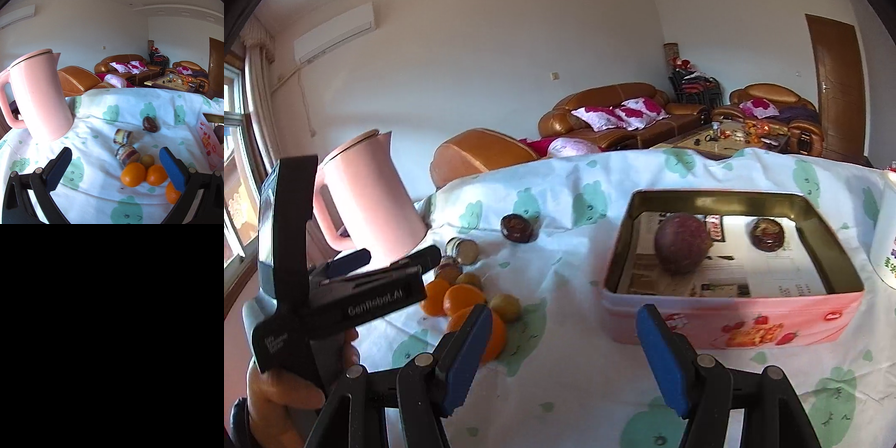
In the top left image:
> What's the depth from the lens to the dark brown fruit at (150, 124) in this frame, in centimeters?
About 22.1 cm.
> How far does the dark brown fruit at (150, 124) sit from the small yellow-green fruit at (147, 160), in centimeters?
About 9.3 cm.
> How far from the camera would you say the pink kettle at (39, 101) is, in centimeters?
About 19.0 cm.
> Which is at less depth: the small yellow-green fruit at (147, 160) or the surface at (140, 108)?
The small yellow-green fruit at (147, 160).
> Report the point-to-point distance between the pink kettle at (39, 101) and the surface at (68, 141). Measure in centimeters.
About 11.2 cm.
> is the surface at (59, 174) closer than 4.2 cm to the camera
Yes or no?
No.
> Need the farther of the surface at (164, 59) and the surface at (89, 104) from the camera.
The surface at (164, 59).
